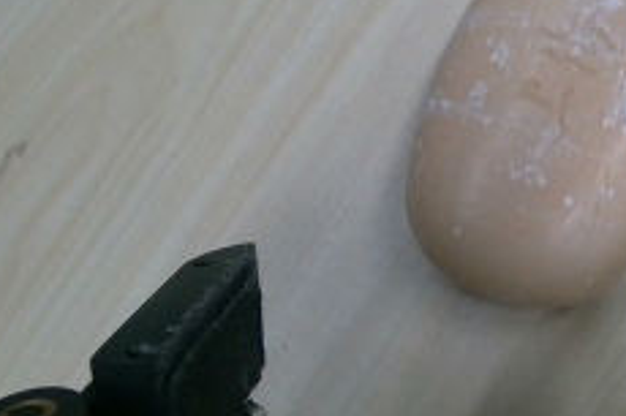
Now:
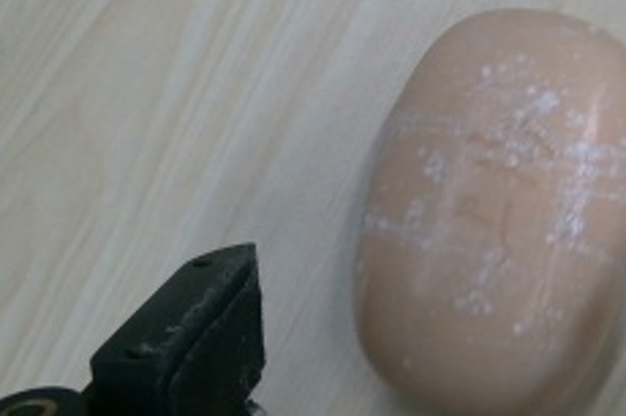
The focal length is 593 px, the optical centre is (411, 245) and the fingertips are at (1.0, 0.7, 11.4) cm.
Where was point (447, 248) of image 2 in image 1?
[507, 125]
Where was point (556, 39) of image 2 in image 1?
out of view
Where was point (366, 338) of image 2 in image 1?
[416, 214]
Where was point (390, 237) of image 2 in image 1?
[452, 115]
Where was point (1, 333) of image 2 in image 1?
[60, 207]
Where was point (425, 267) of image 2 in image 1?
[484, 141]
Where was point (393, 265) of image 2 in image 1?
[452, 139]
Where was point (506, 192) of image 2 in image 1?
[568, 78]
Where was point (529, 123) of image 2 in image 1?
[594, 20]
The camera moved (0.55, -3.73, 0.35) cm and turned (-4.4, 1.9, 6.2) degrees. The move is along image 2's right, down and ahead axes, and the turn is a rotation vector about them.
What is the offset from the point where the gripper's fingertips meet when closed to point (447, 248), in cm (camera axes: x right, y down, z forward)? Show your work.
In image 1: (507, 125)
Lens distortion: small
Without the rotation = (507, 125) rotated by (4.4, -1.9, -6.2) degrees = (472, 69)
Shift in y = 69 - 248 = -179 px
Pixels from centre = 69 - 245 = -176 px
Depth = (focal length · move down - pixels from centre · move ahead) / shift = (593 · (-3.73) - (-176) · 0.35) / (-179) = (-2211.89 - (-61.6)) / (-179) = -2150.29 / (-179) = 12.0 cm
Right of the camera = (x - centre x) · depth / focal length = (447 - 411) · 12.0 / 593 = 0.7 cm
Down from the camera = (y - centre y) · depth / focal length = (248 - 245) · 12.0 / 593 = 0.1 cm
From the fingertips = (right, down, depth) - fingertips = (0.7, 0.1, 12.0) - (1.0, 0.7, 11.4) = (-0.3, -0.6, 0.6) cm
Between the fingers? maybe
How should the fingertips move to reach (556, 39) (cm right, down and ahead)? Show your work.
In image 1: out of view, so can't triangulate
Estimated depth ≈ 12.5 cm
Right of the camera = (x - centre x) · depth / focal length = (556 - 411) · 12.5 / 593 = 3.1 cm
Down from the camera = (y - centre y) · depth / focal length = (39 - 245) · 12.5 / 593 = -4.3 cm
From the fingertips = (right, down, depth) - fingertips = (3.1, -4.3, 12.5) - (1.0, 0.7, 11.4) = (2.1, -5.0, 1.1) cm
Between the fingers? no
